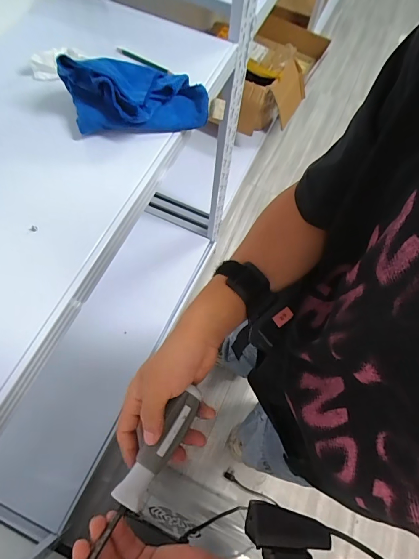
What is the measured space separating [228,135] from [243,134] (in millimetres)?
586

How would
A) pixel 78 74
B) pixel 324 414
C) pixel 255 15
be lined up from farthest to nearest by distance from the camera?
pixel 255 15
pixel 78 74
pixel 324 414

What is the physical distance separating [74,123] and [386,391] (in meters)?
0.58

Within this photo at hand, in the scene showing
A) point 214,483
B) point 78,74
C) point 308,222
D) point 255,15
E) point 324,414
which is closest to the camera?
point 324,414

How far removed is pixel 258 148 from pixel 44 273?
1.25 meters

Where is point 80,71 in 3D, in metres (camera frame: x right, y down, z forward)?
(-0.191, -0.307, 0.503)

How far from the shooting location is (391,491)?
0.24 meters

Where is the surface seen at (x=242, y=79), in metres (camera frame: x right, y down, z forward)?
(0.081, -0.492, 0.838)

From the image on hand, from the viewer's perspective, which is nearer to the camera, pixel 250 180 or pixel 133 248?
pixel 133 248

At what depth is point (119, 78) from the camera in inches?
20.87

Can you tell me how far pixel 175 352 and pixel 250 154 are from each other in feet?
4.76

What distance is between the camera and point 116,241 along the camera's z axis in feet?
1.67

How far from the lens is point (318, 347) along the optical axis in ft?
1.13

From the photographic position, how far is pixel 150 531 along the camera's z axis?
0.50 meters

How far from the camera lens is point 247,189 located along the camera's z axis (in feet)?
5.51

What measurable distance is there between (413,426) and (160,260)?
1.16 m

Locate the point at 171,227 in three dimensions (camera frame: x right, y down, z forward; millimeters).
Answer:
(-153, -209, 1371)

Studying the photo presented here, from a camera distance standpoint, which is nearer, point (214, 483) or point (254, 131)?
point (214, 483)

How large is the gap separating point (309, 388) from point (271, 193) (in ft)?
4.71

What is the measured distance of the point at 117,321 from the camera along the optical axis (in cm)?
126.9

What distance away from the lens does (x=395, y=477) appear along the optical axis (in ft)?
0.79

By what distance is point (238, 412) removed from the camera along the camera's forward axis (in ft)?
4.11

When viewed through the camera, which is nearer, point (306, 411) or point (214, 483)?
point (306, 411)
